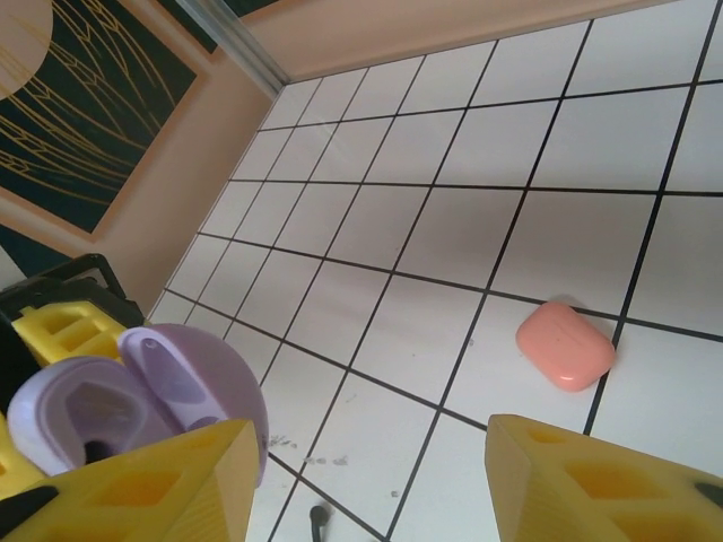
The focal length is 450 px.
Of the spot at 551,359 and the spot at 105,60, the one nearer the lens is the spot at 551,359.
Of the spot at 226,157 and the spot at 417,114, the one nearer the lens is the spot at 417,114.
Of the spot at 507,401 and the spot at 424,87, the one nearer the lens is the spot at 507,401.
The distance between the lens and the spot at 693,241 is 29.0 cm.
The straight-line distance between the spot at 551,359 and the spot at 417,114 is 34.1 cm.
